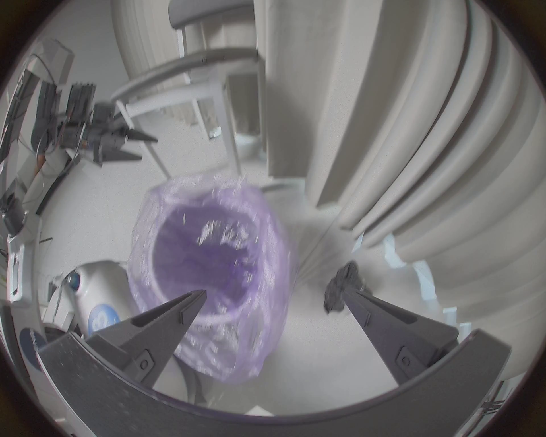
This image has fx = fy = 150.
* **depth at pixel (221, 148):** 70.8 cm
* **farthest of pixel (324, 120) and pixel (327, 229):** pixel (327, 229)
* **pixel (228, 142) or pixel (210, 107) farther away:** pixel (210, 107)
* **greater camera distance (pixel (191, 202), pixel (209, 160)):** pixel (209, 160)
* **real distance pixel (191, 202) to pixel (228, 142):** 19.6 cm
